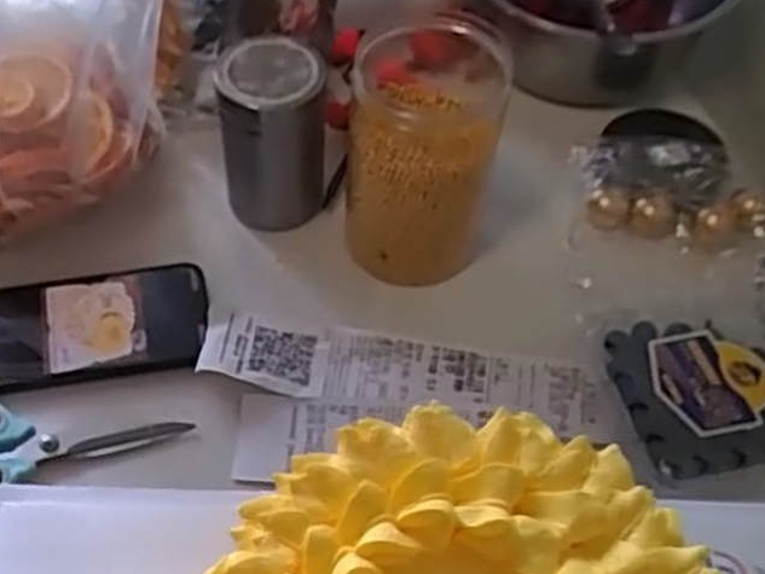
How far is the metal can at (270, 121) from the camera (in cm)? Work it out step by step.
Endpoints: (271, 35), (271, 231)
Real size ≈ 12.2 cm
Size in the image = 231 - 35 = 196 px
Focal length ≈ 950 px
Depth = focal length · real size / size in the image = 950 · 12.2 / 196 = 59.1 cm
